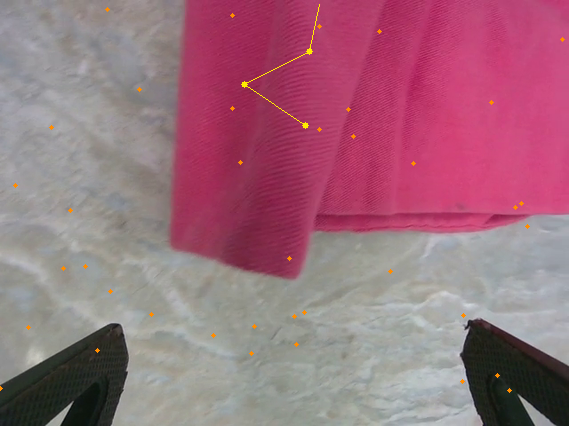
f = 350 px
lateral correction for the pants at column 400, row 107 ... Right
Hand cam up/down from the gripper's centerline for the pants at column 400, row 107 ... Up
